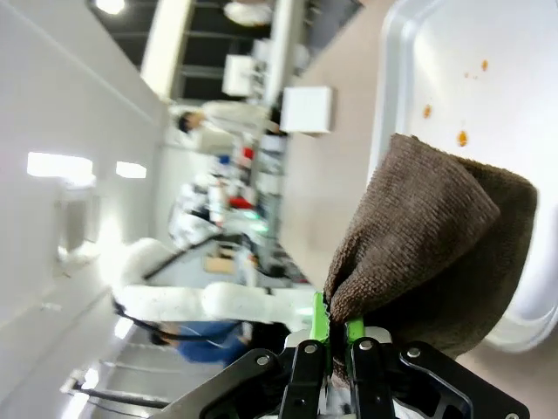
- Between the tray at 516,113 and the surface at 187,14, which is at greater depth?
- The surface at 187,14.
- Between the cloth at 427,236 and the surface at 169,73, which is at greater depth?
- The surface at 169,73.
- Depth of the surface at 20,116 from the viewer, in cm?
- 160.5 cm from the camera.
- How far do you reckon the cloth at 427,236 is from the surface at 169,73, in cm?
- roughly 583.6 cm
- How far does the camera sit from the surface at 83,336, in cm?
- The camera is 280.5 cm from the surface at 83,336.
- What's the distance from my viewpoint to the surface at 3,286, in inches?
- 60.5 in, roughly.
